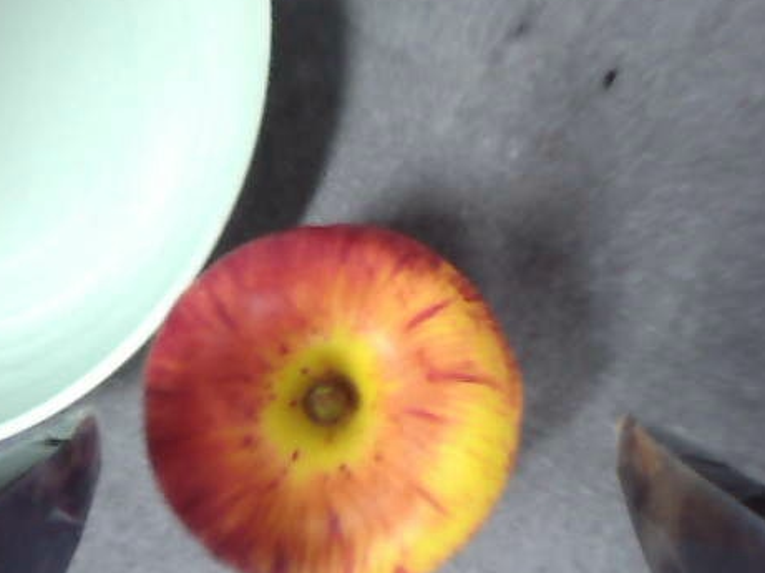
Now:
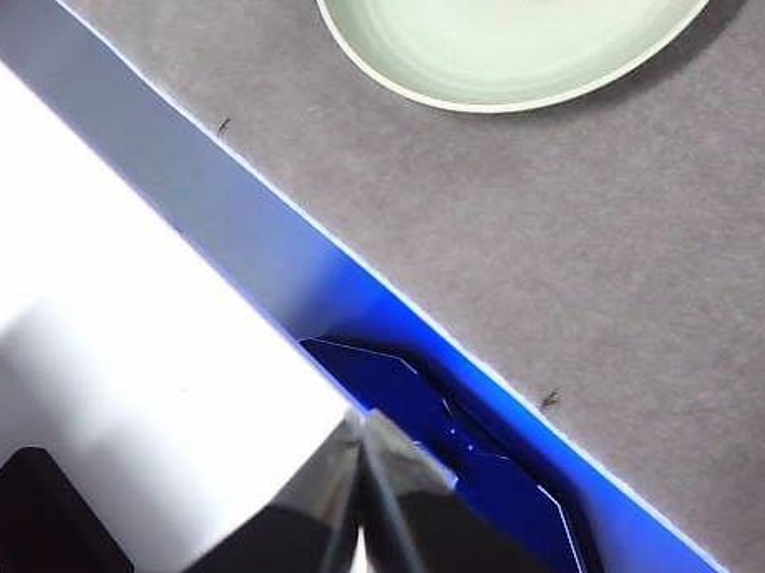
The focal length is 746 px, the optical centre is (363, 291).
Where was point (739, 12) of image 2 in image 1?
[300, 211]
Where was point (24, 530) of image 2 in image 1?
out of view
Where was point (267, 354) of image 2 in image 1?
out of view
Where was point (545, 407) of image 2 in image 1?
out of view
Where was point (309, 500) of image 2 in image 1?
on the gripper
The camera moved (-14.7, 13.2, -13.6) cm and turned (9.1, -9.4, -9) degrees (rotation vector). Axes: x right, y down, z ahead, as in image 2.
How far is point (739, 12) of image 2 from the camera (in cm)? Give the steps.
In image 1: (300, 211)
Lens distortion: small
Corrected for the turn = (300, 211) rotated by (-9.1, 9.4, 9) degrees = (426, 330)
Parallax in y = 330 - 12 = 318 px
Pixels from centre = 330 - 291 = 39 px
Depth = (focal length * move down - pixels from centre * move ahead) / parallax = (746 * 13.2 - 39 * (-13.6)) / 318 = (9847.2 - (-530.4)) / 318 = 10377.6 / 318 = 32.6 cm
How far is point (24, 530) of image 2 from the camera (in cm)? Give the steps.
In image 1: out of view, so can't triangulate
Estimated depth: about 36.6 cm
